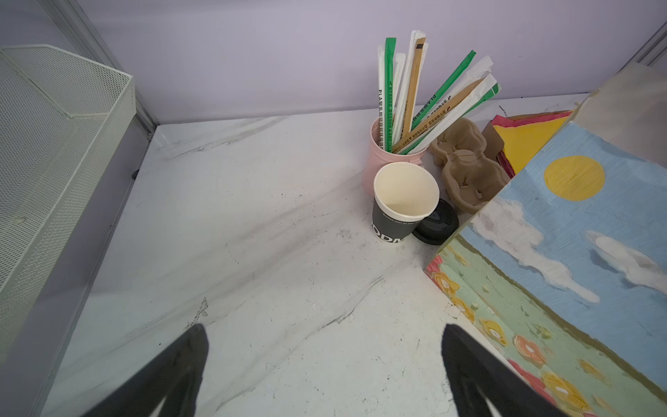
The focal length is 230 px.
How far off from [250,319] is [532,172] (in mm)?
358

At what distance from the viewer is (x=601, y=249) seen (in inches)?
6.14

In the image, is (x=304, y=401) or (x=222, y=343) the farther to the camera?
(x=222, y=343)

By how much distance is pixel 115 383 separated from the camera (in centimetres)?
30.4

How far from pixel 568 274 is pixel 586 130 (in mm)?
111

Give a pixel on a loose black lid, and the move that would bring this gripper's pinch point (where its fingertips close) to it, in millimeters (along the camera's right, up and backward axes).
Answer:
(437, 223), offset (186, 22, -299)

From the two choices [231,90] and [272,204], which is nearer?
[272,204]

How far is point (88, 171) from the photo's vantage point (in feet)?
0.870

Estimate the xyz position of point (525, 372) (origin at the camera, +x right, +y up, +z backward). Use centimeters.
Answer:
(24.8, -19.5, -29.2)

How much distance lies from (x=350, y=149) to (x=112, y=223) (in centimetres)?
47.5

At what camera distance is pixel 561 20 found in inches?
19.23

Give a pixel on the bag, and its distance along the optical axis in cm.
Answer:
[577,253], 17.0 cm

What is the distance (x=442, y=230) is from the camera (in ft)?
1.261

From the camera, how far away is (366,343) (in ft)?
1.058

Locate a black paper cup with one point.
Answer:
(401, 206)

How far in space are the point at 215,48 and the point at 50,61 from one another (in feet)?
0.817

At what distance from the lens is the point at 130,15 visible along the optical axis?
425 millimetres

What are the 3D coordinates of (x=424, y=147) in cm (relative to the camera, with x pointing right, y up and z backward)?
(14.5, 8.1, -35.0)

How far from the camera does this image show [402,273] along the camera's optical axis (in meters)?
0.371
